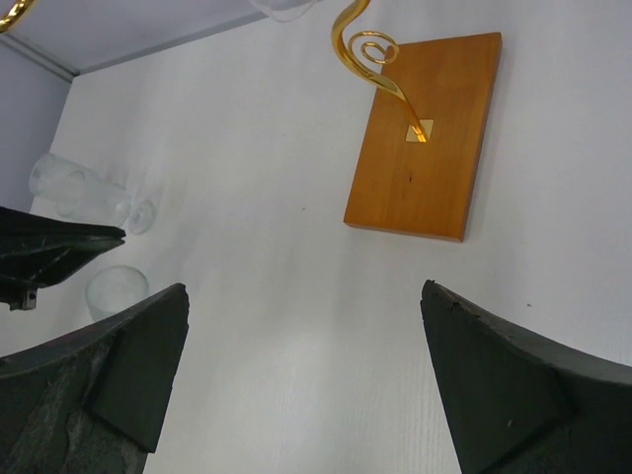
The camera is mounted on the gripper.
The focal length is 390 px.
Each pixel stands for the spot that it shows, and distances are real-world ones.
From the spot at 123,416, how far is the spot at 404,414?
30.4 cm.
From the spot at 255,242, how far is the spot at 205,416?
21.4 cm.
From the spot at 175,178, how far is the spot at 109,435?
55.2 cm.
Is the gap between the camera and the spot at 255,242 smaller than 110 cm?
Yes.
How far is the spot at 99,114 from me, looking through this camera?
76.8 cm.
